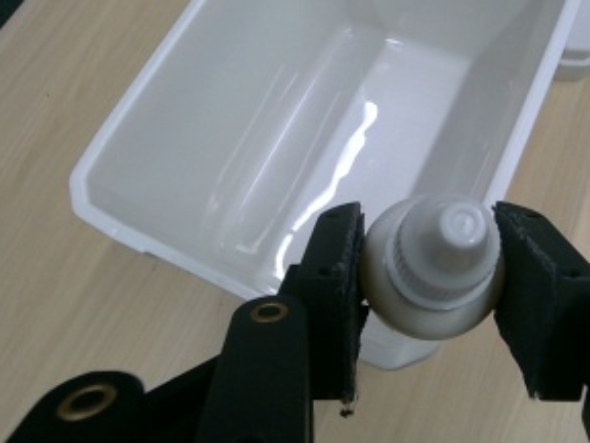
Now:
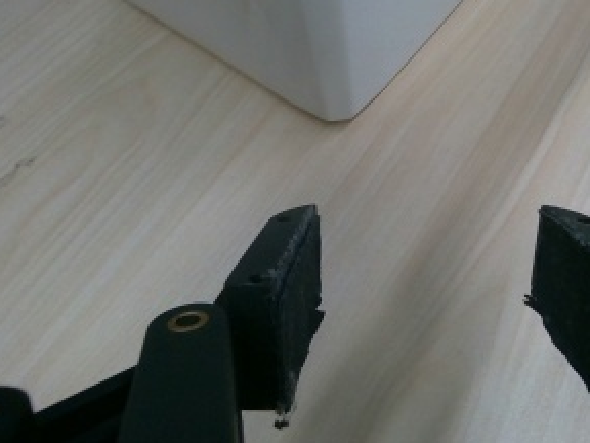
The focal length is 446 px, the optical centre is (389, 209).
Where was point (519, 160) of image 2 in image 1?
hidden
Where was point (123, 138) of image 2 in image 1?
hidden
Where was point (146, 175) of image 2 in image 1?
hidden
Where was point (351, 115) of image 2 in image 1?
hidden
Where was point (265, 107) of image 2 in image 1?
hidden
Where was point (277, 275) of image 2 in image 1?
on the gripper
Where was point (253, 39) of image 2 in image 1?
hidden
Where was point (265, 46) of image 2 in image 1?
hidden
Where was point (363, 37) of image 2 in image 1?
hidden
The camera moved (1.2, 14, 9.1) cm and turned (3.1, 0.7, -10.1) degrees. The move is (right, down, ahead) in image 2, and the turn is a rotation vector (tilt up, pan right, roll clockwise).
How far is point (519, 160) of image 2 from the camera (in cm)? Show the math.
Match in image 1: hidden, so can't triangulate
Depth ≈ 19.1 cm
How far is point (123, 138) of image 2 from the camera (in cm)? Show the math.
Match in image 1: hidden, so can't triangulate
Depth ≈ 19.4 cm
